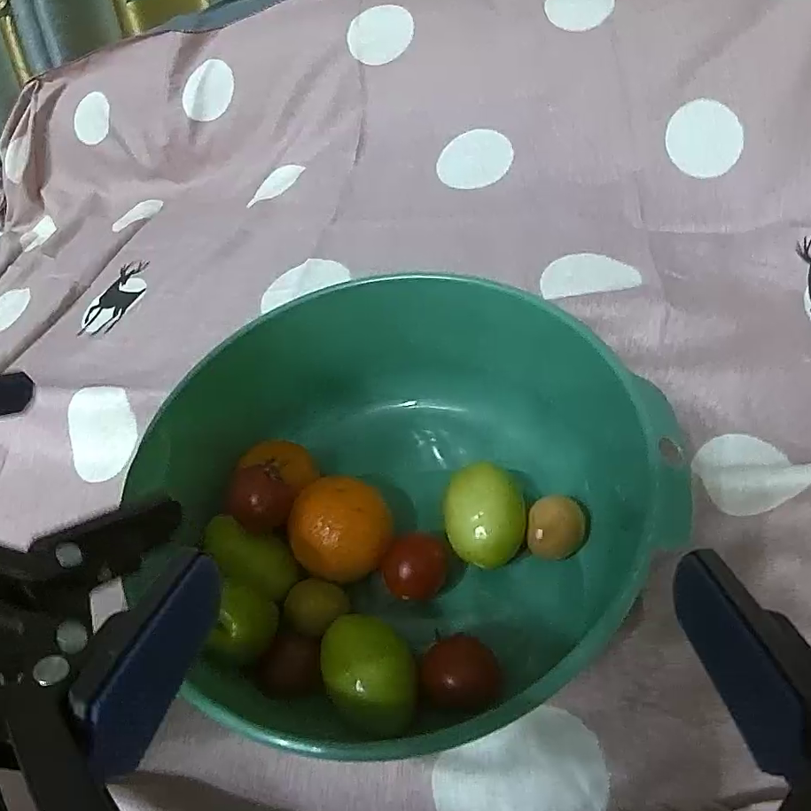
Is the brighter red tomato at (x=413, y=565)'s width under 1.2 centimetres? Answer: no
Give an estimate of the distance between the brighter red tomato at (x=413, y=565) and the green bowl at (x=403, y=382). Answer in cm. Answer: 10.4 centimetres
